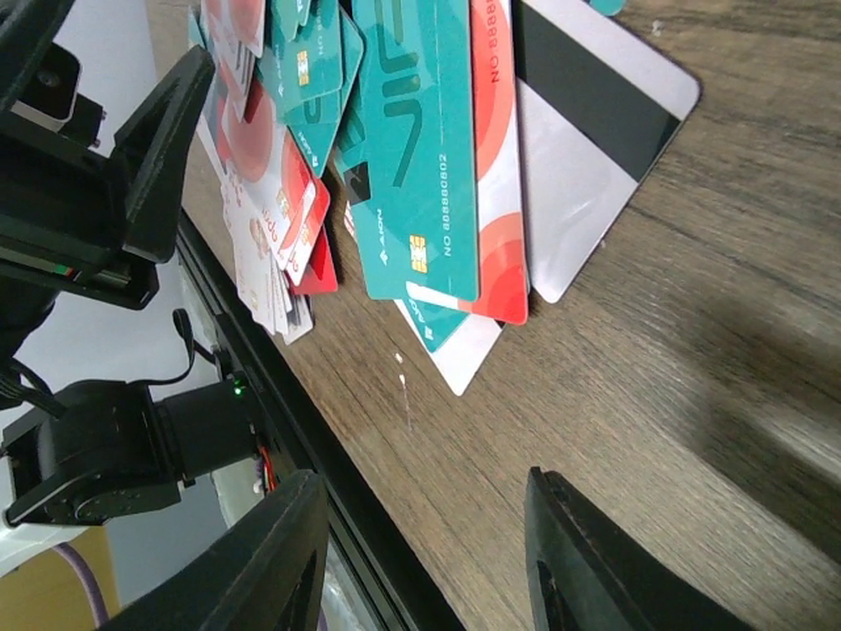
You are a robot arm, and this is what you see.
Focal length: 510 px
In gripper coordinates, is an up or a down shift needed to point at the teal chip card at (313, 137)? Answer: In the tool frame, the vertical direction toward the teal chip card at (313, 137) is up.
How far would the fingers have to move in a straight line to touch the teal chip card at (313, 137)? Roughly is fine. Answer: The distance from the fingertips to the teal chip card at (313, 137) is 0.14 metres.
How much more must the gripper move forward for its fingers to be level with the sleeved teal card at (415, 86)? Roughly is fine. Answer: For the fingertips to be even with the sleeved teal card at (415, 86), the arm must advance 0.08 metres.
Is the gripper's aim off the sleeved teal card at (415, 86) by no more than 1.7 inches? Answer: No
